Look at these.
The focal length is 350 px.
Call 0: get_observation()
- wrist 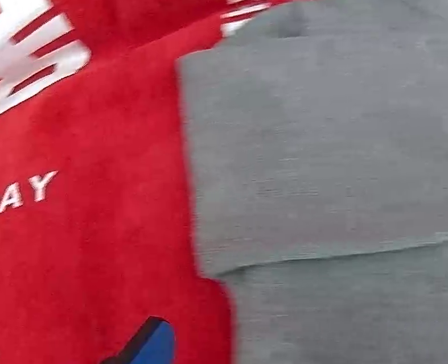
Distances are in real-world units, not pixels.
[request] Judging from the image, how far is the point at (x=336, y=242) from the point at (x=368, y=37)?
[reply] 136 mm
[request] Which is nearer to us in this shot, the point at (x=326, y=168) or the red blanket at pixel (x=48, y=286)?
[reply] The point at (x=326, y=168)
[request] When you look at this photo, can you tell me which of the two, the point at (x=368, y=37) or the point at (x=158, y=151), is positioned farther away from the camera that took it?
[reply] The point at (x=158, y=151)
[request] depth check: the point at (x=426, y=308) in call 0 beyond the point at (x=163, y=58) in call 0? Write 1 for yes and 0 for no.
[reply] 0
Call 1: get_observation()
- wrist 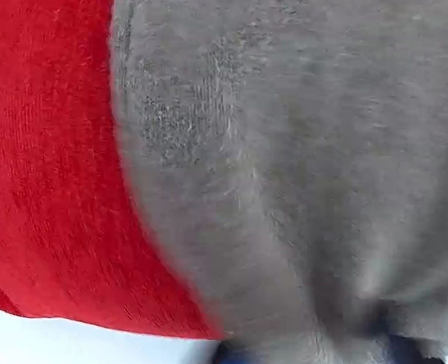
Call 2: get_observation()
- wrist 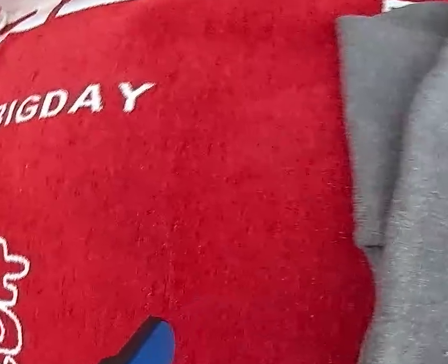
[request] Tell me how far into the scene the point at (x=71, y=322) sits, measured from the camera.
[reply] 226 mm
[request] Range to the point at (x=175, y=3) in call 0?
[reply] 278 mm
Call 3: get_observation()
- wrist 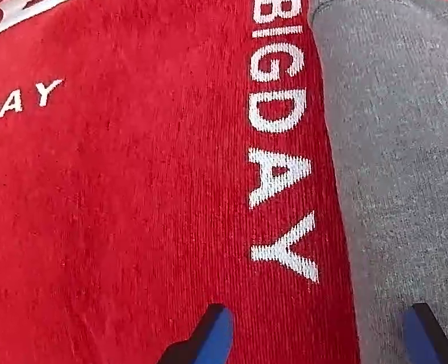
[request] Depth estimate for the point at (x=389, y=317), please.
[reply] 109 mm
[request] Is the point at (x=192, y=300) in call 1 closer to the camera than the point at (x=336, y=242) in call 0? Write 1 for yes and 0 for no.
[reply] 1
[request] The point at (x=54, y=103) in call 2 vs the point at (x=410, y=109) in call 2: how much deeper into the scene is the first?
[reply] 123 mm
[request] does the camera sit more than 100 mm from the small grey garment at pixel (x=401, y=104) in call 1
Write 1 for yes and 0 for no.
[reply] 0
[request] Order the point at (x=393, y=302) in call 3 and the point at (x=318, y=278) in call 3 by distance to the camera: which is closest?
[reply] The point at (x=393, y=302) in call 3
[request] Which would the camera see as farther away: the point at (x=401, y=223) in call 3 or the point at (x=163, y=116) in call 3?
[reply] The point at (x=163, y=116) in call 3
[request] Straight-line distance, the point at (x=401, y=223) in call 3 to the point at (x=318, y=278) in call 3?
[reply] 61 mm
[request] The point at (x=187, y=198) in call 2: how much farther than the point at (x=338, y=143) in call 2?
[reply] 38 mm
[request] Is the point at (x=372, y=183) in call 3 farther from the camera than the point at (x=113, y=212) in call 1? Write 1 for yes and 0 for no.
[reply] 1
